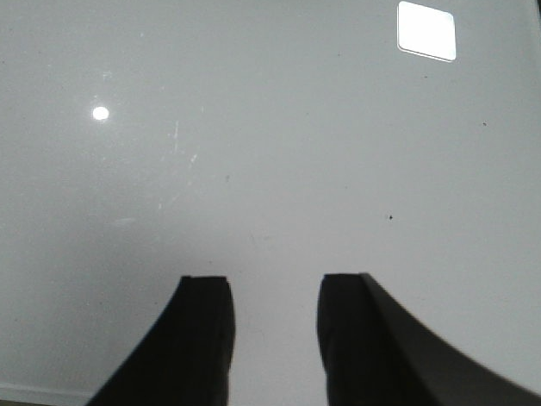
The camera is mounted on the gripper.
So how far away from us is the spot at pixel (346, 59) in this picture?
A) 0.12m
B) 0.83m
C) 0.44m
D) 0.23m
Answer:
C) 0.44m
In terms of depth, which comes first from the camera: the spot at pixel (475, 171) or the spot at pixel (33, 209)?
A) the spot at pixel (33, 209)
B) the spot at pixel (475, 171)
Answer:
A) the spot at pixel (33, 209)
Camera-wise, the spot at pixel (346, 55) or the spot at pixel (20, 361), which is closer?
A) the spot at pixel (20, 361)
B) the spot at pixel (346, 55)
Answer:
A) the spot at pixel (20, 361)
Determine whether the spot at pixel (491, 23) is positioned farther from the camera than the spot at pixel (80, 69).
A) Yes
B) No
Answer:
A) Yes
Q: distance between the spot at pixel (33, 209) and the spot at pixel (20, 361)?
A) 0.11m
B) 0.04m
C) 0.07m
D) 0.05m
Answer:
A) 0.11m
